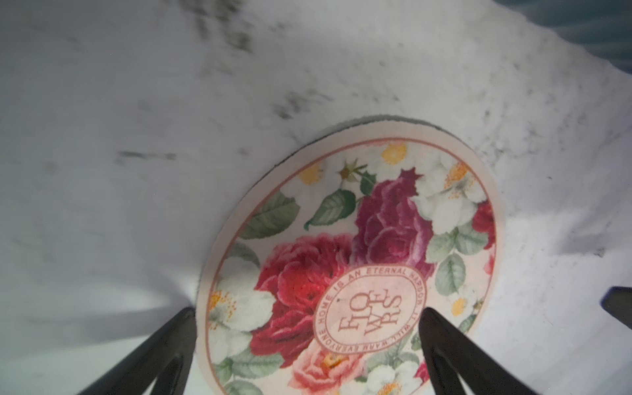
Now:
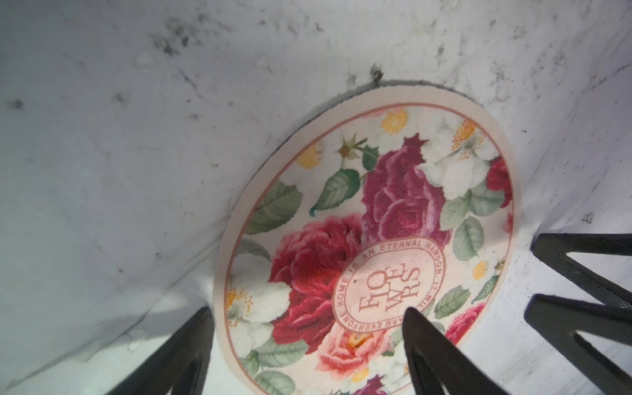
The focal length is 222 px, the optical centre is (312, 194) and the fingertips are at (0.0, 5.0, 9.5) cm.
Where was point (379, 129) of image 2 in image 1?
[379, 158]
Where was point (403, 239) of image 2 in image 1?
[389, 265]
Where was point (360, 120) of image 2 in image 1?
[363, 147]
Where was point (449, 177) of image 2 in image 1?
[439, 212]
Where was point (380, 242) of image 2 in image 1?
[367, 265]
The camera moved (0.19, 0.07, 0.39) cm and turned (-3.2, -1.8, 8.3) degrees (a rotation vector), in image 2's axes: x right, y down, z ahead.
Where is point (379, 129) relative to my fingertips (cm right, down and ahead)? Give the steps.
Same point in image 1: (379, 158)
Lens distortion: small
With the camera's turn undone = (379, 158) rotated by (3.2, 1.8, -8.3) degrees = (381, 135)
Disparity in y = 135 - 129 = 6 px, too small to triangulate
Depth by eye ~ 9.3 cm
Right of the camera = (x - centre x) * depth / focal length = (379 - 312) * 9.3 / 222 = 2.8 cm
Down from the camera = (y - centre y) * depth / focal length = (129 - 194) * 9.3 / 222 = -2.7 cm
From the fingertips = (right, down, depth) - fingertips = (2.8, -2.7, 9.3) - (0.0, 5.0, 9.5) = (2.8, -7.7, -0.2) cm
Would the fingertips close on that exact spot? no
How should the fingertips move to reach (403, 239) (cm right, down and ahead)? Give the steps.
Same point in image 1: (389, 265)
Lens distortion: small
With the camera's turn undone = (389, 265) rotated by (3.2, 1.8, -8.3) degrees = (404, 240)
Disparity in x = 404 - 403 = 1 px, too small to triangulate
Depth by eye ~ 11.5 cm
Right of the camera = (x - centre x) * depth / focal length = (403 - 312) * 11.5 / 222 = 4.7 cm
Down from the camera = (y - centre y) * depth / focal length = (239 - 194) * 11.5 / 222 = 2.3 cm
From the fingertips = (right, down, depth) - fingertips = (4.7, 2.3, 11.5) - (0.0, 5.0, 9.5) = (4.7, -2.7, 2.0) cm
Would the fingertips close on that exact spot? no
